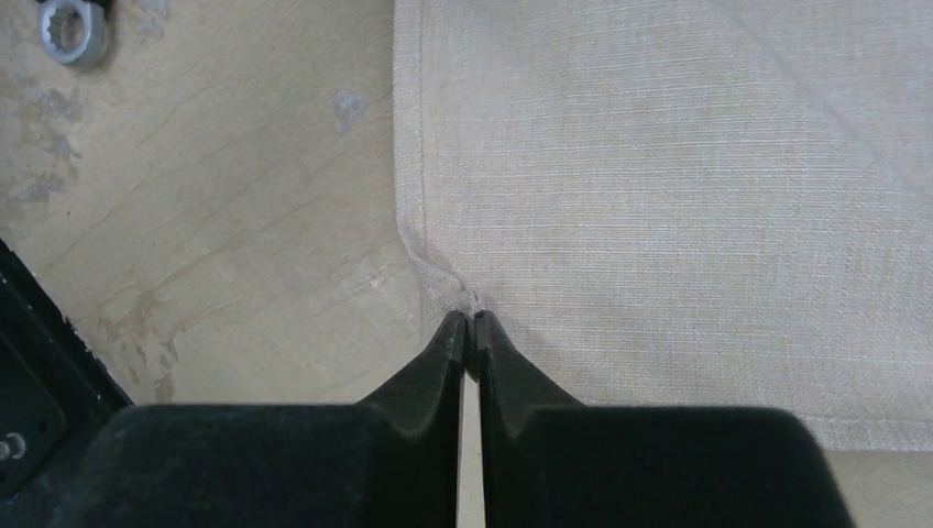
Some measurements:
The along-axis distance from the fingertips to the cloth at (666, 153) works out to 0.054m.
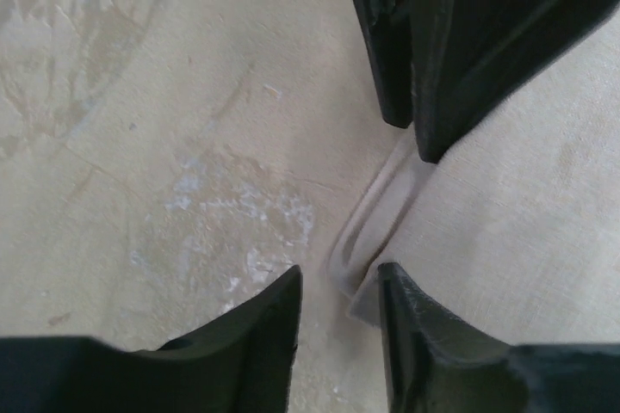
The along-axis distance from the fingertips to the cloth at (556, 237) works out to 0.021m.
